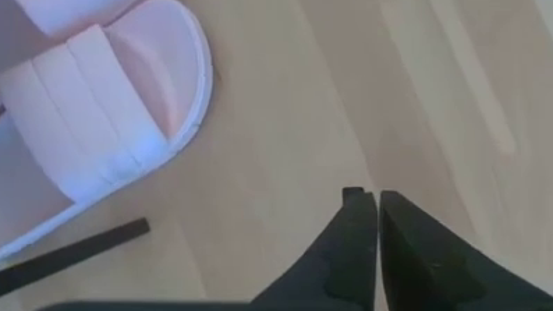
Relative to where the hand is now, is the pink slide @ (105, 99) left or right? From what I can see, left.
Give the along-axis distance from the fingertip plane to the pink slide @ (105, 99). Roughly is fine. Approximately 0.18 m.
